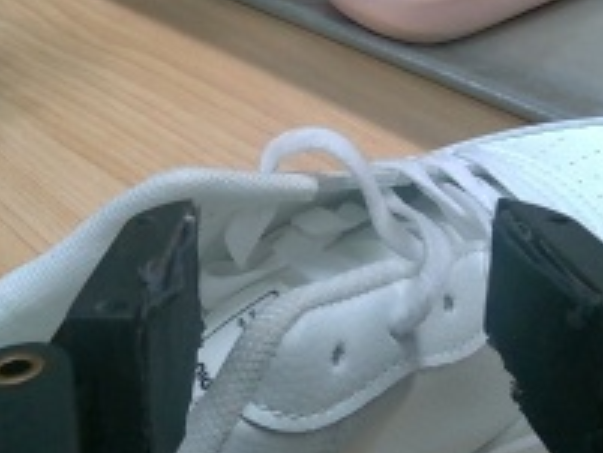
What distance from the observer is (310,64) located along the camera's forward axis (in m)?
0.342

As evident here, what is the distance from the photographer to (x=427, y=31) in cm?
32.9

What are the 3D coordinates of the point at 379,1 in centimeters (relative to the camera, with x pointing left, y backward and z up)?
(-4.0, -33.1, 11.5)

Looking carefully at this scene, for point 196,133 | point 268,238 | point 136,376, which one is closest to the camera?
point 136,376

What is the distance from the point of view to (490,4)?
1.099 ft

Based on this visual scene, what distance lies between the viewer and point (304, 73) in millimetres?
337

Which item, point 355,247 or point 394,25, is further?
point 394,25

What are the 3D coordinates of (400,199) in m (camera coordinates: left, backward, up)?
(-0.024, -0.162, 0.007)

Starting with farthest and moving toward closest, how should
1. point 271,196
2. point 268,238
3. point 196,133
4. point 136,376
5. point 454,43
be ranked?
point 454,43 > point 196,133 > point 268,238 > point 271,196 > point 136,376

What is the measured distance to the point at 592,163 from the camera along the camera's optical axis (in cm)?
19.8

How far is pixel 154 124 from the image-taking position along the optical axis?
0.312m

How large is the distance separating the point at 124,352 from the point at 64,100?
28.9 cm

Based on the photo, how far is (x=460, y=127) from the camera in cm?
30.3

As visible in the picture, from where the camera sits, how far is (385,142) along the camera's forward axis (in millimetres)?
297

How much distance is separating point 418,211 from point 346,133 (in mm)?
148

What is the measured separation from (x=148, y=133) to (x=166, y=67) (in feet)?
0.178

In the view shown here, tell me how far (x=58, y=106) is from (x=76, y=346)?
11.15 inches

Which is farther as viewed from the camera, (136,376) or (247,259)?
(247,259)

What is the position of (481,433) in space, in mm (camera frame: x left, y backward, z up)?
(-45, -166, -52)

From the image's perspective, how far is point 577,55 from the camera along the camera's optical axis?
334 millimetres

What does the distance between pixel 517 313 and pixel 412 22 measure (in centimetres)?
26.3

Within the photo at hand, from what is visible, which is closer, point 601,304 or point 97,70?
point 601,304
